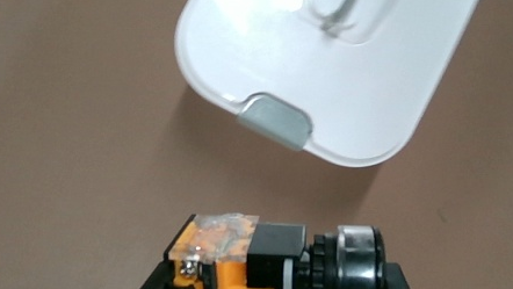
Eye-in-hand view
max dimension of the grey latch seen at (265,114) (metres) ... 0.063
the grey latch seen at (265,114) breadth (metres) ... 0.033
